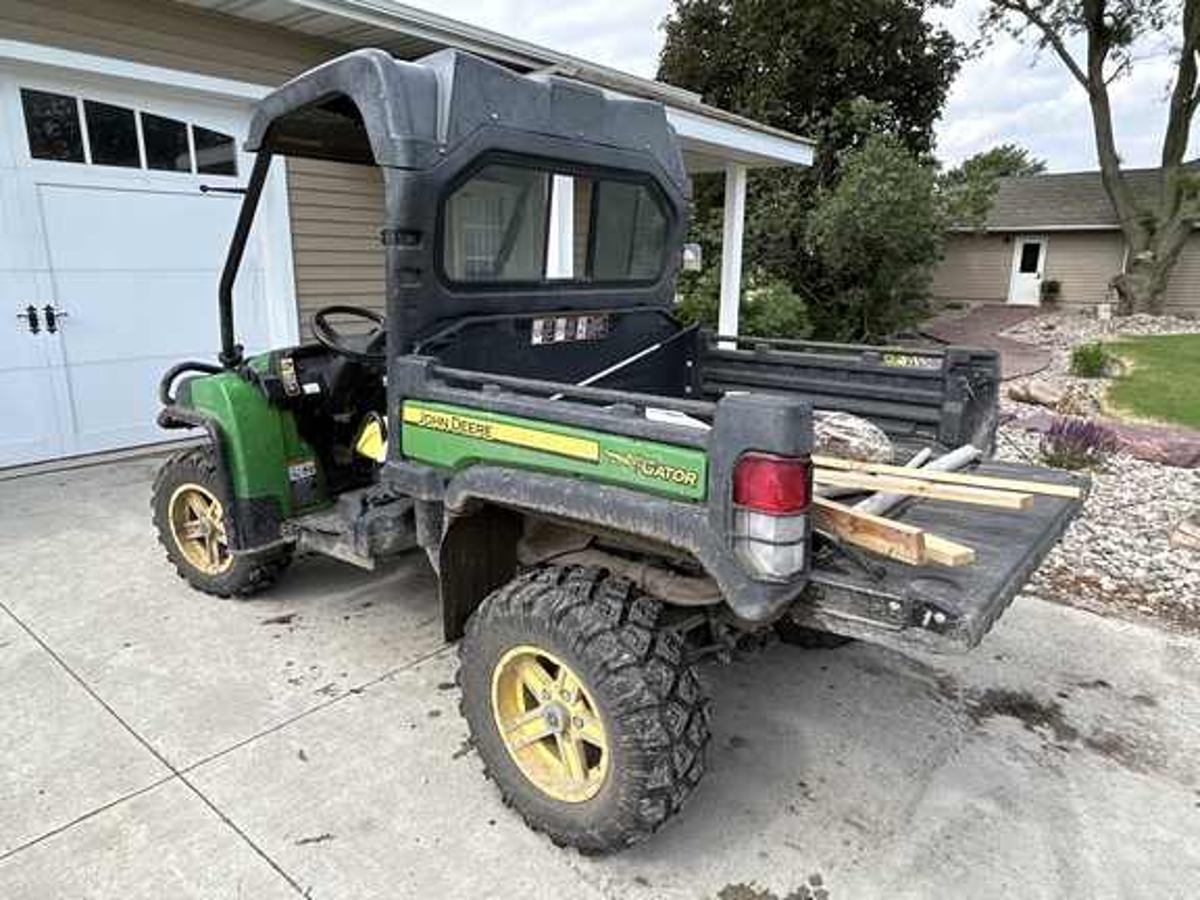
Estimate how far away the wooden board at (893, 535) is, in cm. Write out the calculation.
Endpoints: (813, 511), (965, 564)
Physical size ≈ 39.2 cm
Size in pixels = √((965 − 813)² + (564 − 511)²) = 161 px
Focal length ≈ 800 px
Distance from the camera = focal length × physical size ÷ size in pixels = 800 × 39.2 ÷ 161 = 194.8 cm
